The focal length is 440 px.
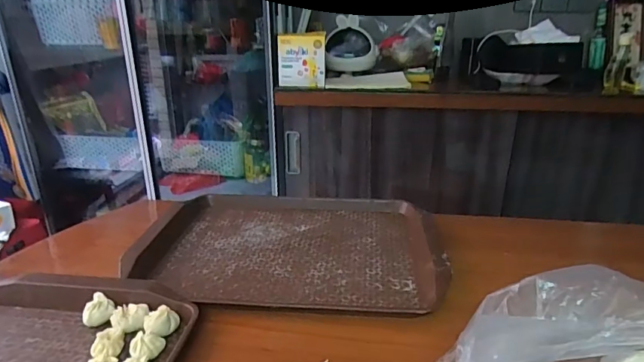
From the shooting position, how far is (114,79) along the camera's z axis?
6.425ft

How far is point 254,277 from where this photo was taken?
0.568 metres

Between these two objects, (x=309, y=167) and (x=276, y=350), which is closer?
(x=276, y=350)

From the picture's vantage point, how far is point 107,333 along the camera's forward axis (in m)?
0.440

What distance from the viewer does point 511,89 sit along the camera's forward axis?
1.417 metres

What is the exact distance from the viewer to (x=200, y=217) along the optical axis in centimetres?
73.1

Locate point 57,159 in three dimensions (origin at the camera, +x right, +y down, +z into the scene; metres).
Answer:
(-1.043, -0.083, 1.719)

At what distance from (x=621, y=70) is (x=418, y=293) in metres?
1.247

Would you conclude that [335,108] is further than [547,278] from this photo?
Yes

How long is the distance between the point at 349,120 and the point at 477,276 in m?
0.833

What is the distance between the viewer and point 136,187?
2295mm

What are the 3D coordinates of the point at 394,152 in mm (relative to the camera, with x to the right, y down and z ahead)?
(232, -92, 1397)

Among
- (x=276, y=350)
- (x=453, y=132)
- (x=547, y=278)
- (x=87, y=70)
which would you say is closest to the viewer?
(x=547, y=278)

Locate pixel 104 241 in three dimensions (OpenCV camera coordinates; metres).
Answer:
(-0.327, 0.090, 0.654)

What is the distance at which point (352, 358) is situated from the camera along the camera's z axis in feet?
1.430

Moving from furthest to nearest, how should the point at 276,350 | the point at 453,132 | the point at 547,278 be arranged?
the point at 453,132 → the point at 276,350 → the point at 547,278

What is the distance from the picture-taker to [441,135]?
52.86 inches

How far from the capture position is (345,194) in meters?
1.468

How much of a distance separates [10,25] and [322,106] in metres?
1.166

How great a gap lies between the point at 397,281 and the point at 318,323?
0.130 metres

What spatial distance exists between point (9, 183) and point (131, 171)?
25.60 inches

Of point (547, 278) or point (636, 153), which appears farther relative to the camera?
point (636, 153)

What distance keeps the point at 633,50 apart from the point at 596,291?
5.071 ft
